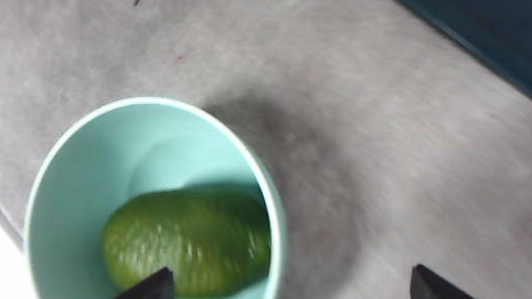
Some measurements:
distance from fingertips to the bowl near [80, 157] (mm) = 138
